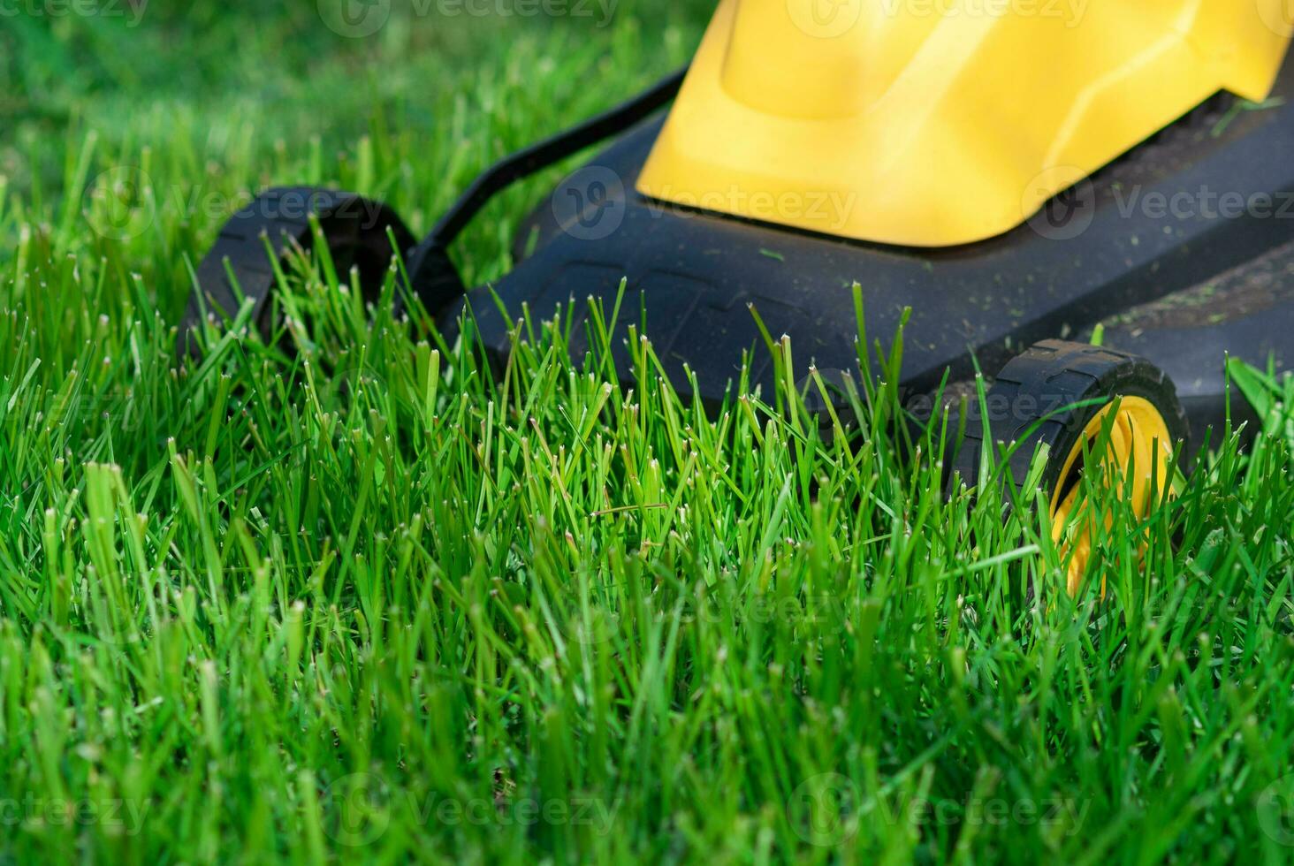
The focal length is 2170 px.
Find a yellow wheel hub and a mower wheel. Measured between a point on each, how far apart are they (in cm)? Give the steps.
Yellow wheel hub: at (1115, 470), depth ≈ 114.2 cm
Mower wheel: at (1076, 431), depth ≈ 113.4 cm
Gap across the image ≈ 3.0 cm
Depth gap = 114.2 - 113.4 = 0.8 cm
Distance = √(gap across the image² + depth gap²) = √(3.0² + 0.8²) = 3.1 cm
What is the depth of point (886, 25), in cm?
124.3
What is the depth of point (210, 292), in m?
1.393
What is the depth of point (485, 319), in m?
1.314
